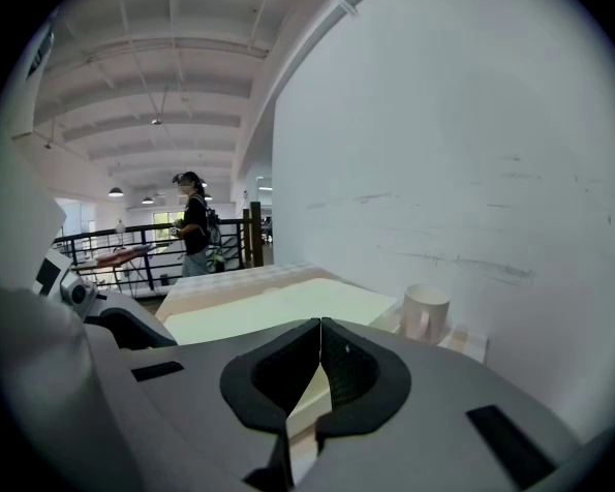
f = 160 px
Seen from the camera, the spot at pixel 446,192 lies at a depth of 24.3 centimeters.
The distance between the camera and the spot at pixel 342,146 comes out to 49.8 centimeters.
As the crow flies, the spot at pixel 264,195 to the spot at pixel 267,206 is 35.9 centimeters.
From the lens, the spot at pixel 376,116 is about 35.4 centimeters away.
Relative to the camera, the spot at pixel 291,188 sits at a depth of 90.4 centimeters.
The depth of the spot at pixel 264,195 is 500.4 centimeters.
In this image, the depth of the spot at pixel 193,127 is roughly 304.3 centimeters.
